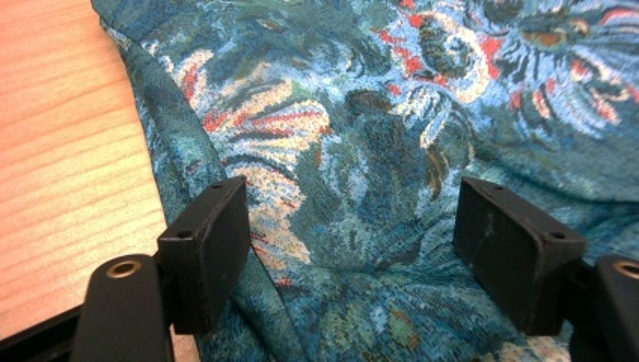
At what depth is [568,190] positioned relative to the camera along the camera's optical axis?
0.10m

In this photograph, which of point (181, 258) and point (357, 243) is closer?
point (181, 258)

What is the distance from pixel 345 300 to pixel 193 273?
4.0 centimetres

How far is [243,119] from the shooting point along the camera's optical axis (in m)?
0.11

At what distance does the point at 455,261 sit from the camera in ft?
0.30

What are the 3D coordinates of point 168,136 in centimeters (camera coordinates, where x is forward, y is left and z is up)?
(10.4, 4.8, 1.4)

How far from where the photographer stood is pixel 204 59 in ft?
0.42

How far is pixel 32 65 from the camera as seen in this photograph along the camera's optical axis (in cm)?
13.8

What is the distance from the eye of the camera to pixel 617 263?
0.06m

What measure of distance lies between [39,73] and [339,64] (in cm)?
12.5

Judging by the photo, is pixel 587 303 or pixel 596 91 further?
pixel 596 91

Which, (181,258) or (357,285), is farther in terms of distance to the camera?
(357,285)

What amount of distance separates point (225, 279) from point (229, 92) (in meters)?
0.07

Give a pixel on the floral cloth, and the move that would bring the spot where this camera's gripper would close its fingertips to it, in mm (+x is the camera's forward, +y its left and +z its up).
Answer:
(392, 136), offset (-3, -15, 23)

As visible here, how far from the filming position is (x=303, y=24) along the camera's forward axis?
0.15 m

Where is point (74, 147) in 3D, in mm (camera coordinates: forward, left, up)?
(121, 91, 13)

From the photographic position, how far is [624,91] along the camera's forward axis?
137 millimetres

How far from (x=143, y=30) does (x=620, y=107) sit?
19.7 centimetres
